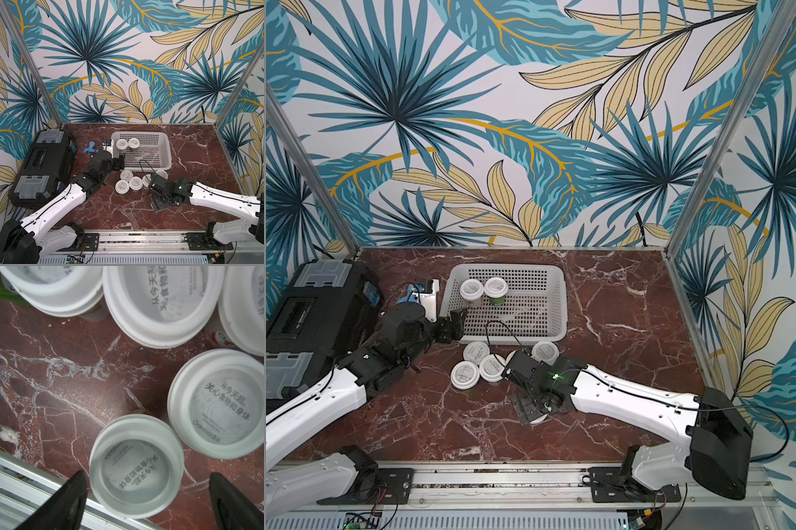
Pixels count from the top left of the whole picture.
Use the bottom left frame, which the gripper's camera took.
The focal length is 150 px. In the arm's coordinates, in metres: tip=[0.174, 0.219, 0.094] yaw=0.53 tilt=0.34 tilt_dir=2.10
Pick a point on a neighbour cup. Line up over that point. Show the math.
Neighbour cup: pixel (224, 402)
Going straight down, the gripper lands at: (147, 463)
Error right in the picture ≈ 0.053 m
Error up in the picture ≈ 0.045 m
Picture right, in the arm's axes = (cos(yaw), sin(yaw)) = (cos(0.53), sin(0.53)) = (0.863, 0.506)
Picture up, in the arm's axes = (-sin(yaw), cos(yaw)) = (-0.506, 0.863)
Move = error right * picture right + error up * picture up = 0.053 * (0.863, 0.506) + 0.045 * (-0.506, 0.863) = (0.023, 0.066) m
New position = tip + move = (0.174, 0.219) + (0.023, 0.066) = (0.197, 0.285) m
Length of the move = sqrt(0.023^2 + 0.066^2) = 0.070 m
Lined up to begin with (within 0.02 m)? 0.070 >= 0.02, so no
